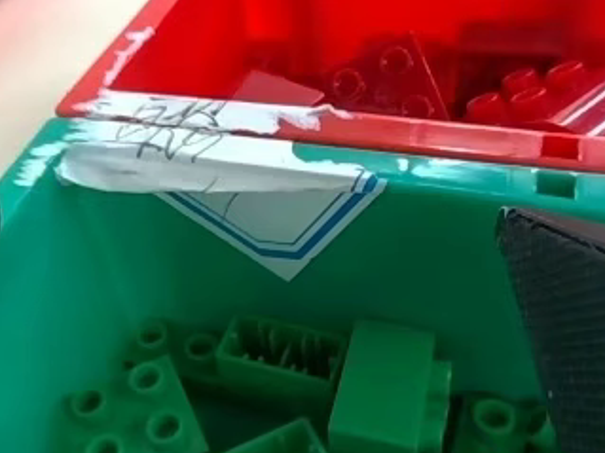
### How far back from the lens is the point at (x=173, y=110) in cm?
17.5 centimetres.

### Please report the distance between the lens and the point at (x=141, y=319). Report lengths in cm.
20.0 centimetres.

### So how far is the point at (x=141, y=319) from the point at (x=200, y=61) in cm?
8.5 centimetres.

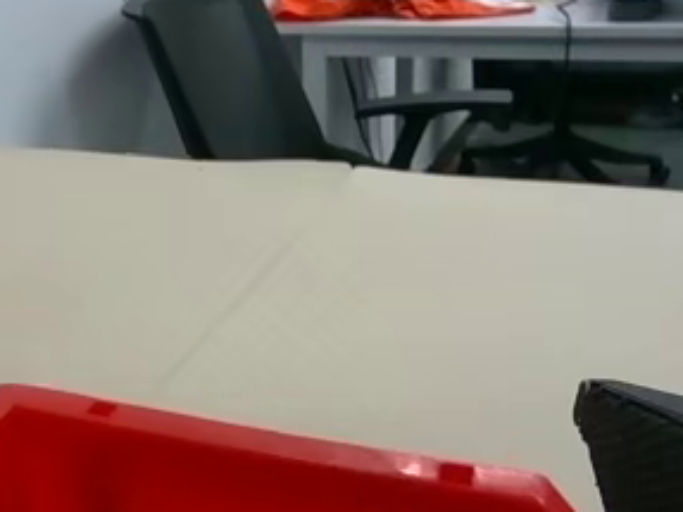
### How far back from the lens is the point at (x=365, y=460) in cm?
21.1 centimetres.

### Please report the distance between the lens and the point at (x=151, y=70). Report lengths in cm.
106.6 centimetres.

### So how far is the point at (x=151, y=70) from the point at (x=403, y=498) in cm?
92.9 centimetres.

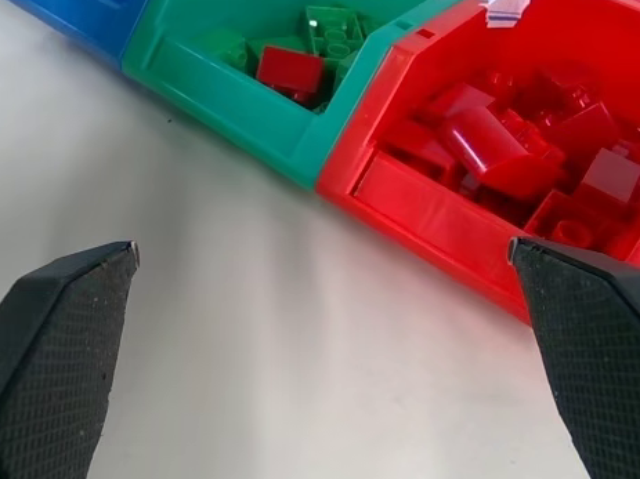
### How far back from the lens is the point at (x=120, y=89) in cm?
29.5 centimetres.

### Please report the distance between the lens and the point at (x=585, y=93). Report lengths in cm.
26.0 centimetres.

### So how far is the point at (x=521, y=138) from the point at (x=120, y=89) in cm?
21.0 centimetres.

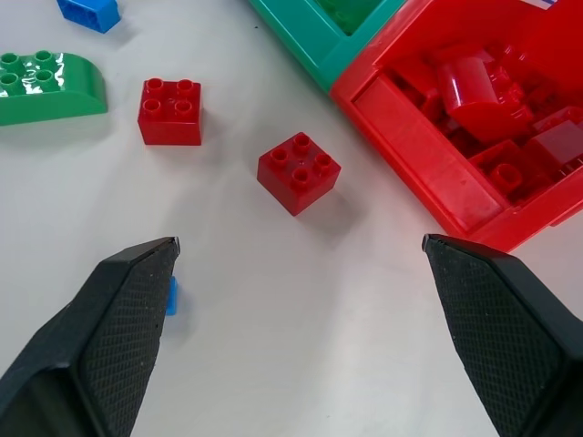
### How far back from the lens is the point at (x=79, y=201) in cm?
18.1 centimetres.

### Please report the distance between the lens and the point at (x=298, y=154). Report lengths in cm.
18.8 centimetres.

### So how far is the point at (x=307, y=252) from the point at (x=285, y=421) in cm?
7.6 centimetres.

